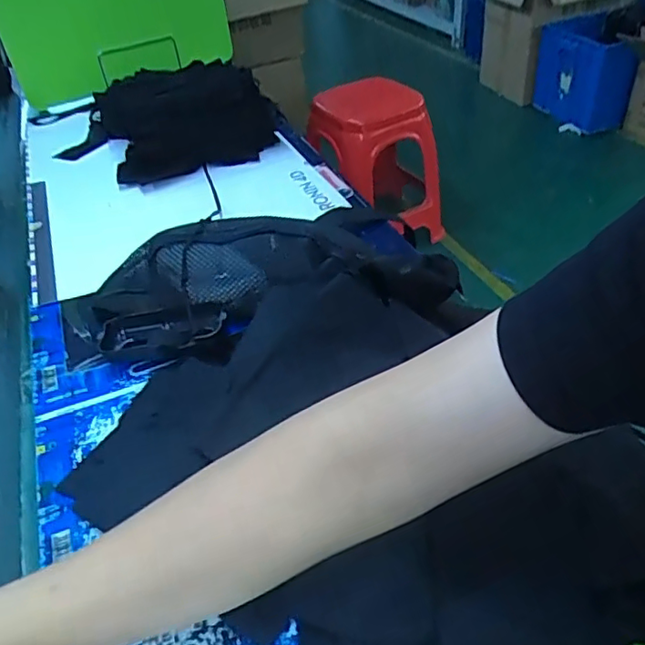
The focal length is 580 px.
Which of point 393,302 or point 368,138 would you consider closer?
point 393,302

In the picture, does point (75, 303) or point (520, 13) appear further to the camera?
point (520, 13)

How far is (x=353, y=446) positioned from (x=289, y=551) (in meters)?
0.065

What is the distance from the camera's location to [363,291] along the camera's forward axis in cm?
44.9

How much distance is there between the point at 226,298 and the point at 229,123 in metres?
0.458

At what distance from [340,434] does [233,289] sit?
0.265m

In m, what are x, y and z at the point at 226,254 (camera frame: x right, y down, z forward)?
(-0.088, -0.062, 0.529)

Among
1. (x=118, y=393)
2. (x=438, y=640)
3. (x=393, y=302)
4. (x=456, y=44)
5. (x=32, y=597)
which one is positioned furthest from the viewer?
(x=456, y=44)

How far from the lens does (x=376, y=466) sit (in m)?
0.283

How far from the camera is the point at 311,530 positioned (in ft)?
0.959

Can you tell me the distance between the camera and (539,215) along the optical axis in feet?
6.416

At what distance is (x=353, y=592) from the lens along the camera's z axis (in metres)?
0.334

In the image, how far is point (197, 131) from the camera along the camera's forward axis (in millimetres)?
840

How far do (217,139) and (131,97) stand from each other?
0.147 m

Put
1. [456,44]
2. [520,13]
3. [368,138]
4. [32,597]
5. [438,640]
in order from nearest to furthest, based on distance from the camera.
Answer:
1. [32,597]
2. [438,640]
3. [368,138]
4. [520,13]
5. [456,44]

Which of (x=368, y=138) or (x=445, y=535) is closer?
(x=445, y=535)

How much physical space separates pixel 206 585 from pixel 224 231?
0.336 m

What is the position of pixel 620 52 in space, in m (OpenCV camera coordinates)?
(0.908, -0.822, 1.767)

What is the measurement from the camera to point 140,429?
0.425m

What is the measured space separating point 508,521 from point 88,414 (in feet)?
1.085

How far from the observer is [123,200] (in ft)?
2.466

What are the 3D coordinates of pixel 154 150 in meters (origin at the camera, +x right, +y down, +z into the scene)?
(-0.233, -0.238, 0.806)

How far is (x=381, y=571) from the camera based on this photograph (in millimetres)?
339
